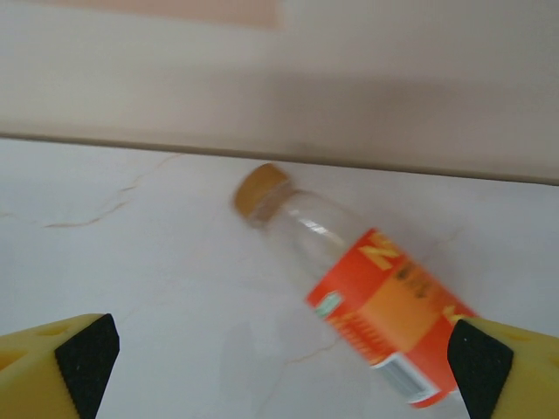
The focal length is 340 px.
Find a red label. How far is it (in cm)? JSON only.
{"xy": [395, 313], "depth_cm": 16.0}
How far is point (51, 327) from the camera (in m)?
0.081
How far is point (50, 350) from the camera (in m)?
0.070
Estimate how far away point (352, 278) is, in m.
0.169
